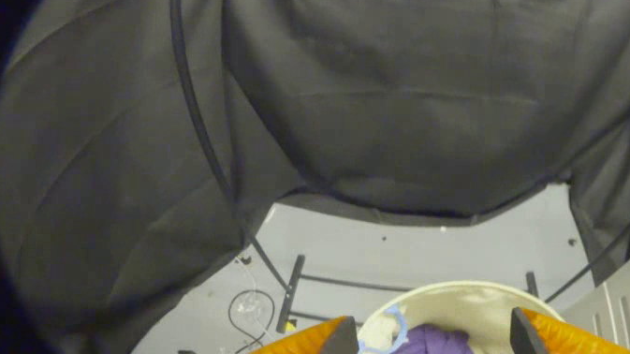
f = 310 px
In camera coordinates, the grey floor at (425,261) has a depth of 98 cm.
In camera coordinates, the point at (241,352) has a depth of 80 cm.
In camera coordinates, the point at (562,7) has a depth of 60 cm.
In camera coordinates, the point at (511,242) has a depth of 96 cm.
